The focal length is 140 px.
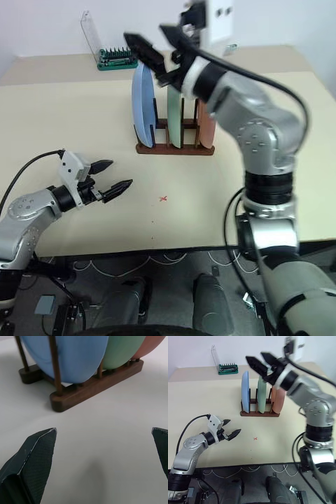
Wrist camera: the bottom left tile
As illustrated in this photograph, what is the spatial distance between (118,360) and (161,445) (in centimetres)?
15.9

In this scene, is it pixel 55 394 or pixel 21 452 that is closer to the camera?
pixel 21 452

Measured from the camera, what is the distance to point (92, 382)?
22.2 cm

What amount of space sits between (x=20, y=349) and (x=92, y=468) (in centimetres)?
21.2

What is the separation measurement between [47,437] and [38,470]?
0.073 ft

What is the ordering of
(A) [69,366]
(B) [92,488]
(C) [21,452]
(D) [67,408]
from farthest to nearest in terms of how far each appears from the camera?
(D) [67,408] > (A) [69,366] > (B) [92,488] > (C) [21,452]

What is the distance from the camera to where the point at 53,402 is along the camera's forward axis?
190 millimetres

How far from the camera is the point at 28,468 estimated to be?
0.06 metres

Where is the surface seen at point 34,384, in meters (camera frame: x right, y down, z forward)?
(-0.091, -0.066, 0.257)

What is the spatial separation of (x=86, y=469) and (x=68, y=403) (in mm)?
100

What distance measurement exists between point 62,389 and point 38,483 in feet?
0.50

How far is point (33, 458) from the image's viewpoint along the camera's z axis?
6.8cm

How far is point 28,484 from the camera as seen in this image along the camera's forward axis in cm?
6.2

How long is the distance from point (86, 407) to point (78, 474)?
4.25 inches

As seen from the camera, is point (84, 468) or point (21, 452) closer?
point (21, 452)

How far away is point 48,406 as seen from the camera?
21.5 centimetres

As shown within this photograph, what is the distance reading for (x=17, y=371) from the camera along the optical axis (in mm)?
288

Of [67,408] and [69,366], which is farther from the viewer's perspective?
[67,408]

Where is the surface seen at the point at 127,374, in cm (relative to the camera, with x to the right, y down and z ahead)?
(8.7, -9.1, 27.0)

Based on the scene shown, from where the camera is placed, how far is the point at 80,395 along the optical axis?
20.9cm

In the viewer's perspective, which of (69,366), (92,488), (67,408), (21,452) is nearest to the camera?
(21,452)

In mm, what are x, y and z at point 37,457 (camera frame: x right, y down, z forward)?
(-24, 19, 71)

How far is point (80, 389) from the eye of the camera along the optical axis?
20.7 centimetres
